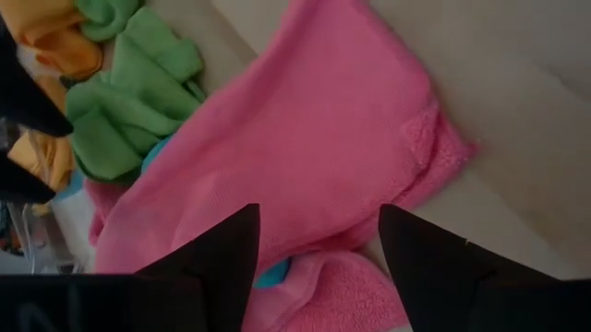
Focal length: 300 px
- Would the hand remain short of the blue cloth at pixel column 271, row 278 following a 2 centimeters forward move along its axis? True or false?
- True.
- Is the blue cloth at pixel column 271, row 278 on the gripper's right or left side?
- Left.
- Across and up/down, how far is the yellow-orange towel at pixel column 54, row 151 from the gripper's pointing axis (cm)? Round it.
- Left 30 centimeters and down 5 centimeters.
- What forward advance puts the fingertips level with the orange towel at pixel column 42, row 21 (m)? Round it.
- 0.24 meters.
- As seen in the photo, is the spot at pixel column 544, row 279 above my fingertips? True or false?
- False.
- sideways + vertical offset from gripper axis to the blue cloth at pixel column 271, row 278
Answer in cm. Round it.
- Left 3 centimeters and down 6 centimeters.
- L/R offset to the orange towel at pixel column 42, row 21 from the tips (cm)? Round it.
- Left 27 centimeters.
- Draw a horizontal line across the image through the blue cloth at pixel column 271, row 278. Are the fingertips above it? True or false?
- True.
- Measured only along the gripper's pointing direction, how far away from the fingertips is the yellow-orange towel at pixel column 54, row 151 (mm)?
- 241 millimeters.
